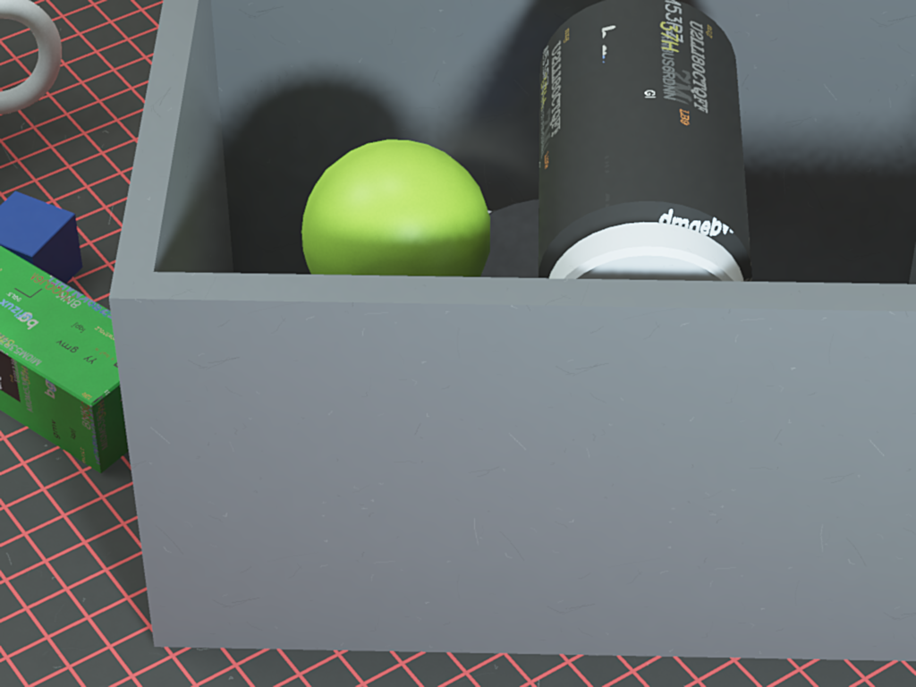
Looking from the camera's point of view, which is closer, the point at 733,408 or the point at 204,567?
the point at 733,408

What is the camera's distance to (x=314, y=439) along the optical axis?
83.5cm

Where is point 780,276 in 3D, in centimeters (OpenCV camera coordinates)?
(13.1, -2.7, 103.2)

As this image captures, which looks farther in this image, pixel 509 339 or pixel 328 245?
pixel 328 245

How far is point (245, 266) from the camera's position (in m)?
1.04

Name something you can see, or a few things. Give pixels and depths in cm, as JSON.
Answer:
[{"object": "cube", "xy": [41, 235], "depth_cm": 102.6}]

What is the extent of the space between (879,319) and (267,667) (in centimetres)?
26.0

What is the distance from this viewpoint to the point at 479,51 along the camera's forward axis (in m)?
0.96

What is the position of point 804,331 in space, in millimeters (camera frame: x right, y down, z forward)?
(108, -4, 796)

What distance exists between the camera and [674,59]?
867 millimetres

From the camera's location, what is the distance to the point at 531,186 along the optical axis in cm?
100.2

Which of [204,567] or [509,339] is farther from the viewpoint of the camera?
[204,567]

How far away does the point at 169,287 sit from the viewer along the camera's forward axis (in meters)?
0.80

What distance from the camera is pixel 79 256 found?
1051 millimetres

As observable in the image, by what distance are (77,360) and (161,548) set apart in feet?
0.39

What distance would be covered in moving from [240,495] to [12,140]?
0.32 metres

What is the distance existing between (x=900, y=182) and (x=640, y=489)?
0.22 metres

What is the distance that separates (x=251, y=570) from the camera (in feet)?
2.89
